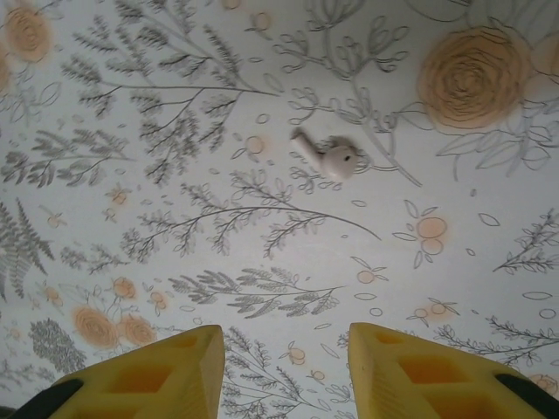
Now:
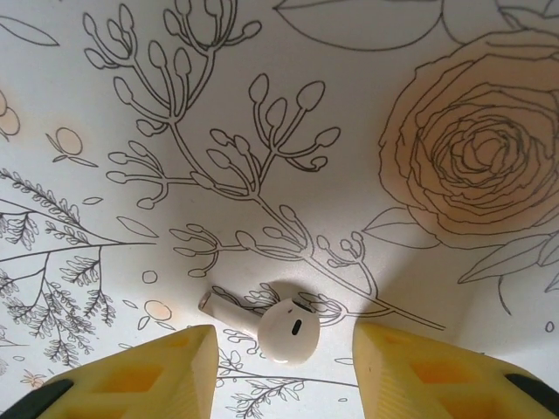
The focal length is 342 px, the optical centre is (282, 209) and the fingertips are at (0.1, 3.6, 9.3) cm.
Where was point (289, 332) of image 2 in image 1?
[342, 159]
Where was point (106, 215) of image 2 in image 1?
[259, 70]
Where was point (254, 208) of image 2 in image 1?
[347, 86]
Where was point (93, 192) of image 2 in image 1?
[258, 54]
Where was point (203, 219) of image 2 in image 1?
[316, 86]
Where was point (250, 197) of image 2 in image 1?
[348, 79]
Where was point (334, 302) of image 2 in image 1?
[367, 156]
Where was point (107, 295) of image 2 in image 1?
[225, 127]
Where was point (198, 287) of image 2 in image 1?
[290, 132]
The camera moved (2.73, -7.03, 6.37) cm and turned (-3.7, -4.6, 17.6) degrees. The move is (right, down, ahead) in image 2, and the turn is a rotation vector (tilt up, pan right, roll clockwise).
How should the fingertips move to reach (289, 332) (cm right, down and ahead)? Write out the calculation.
In image 1: (342, 159)
Lens distortion: small
Corrected for the turn = (342, 159) rotated by (3.7, 4.6, -17.6) degrees = (349, 115)
Disparity in y = 115 - 332 = -217 px
Pixels from centre = 115 - 209 = -94 px
Depth = (focal length × move down - pixels from centre × move ahead) / disparity = (342 × (-7.03) - (-94) × 6.37) / (-217) = (-2404.26 - (-598.78)) / (-217) = -1805.48 / (-217) = 8.3 cm
Right of the camera = (x - centre x) × depth / focal length = (289 - 282) × 8.3 / 342 = 0.2 cm
Down from the camera = (y - centre y) × depth / focal length = (332 - 209) × 8.3 / 342 = 3.0 cm
Offset = (right, down, depth) - fingertips = (0.2, 3.0, 8.3) - (0.1, 3.6, 9.3) = (0.1, -0.6, -1.0) cm
If I closed now, would that point be between the fingertips? yes
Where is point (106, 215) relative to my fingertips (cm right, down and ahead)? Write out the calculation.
In image 1: (259, 70)
Lens distortion: small
Corrected for the turn = (259, 70) rotated by (3.7, 4.6, -17.6) degrees = (241, 55)
Disparity in y = 55 - 215 = -160 px
Pixels from centre = 55 - 209 = -154 px
Depth = (focal length × move down - pixels from centre × move ahead) / disparity = (342 × (-7.03) - (-154) × 6.37) / (-160) = (-2404.26 - (-980.98)) / (-160) = -1423.28 / (-160) = 8.9 cm
Right of the camera = (x - centre x) × depth / focal length = (106 - 282) × 8.9 / 342 = -4.6 cm
Down from the camera = (y - centre y) × depth / focal length = (215 - 209) × 8.9 / 342 = 0.2 cm
Offset = (right, down, depth) - fingertips = (-4.6, 0.2, 8.9) - (0.1, 3.6, 9.3) = (-4.7, -3.4, -0.4) cm
If I closed now, would that point be between the fingertips? no
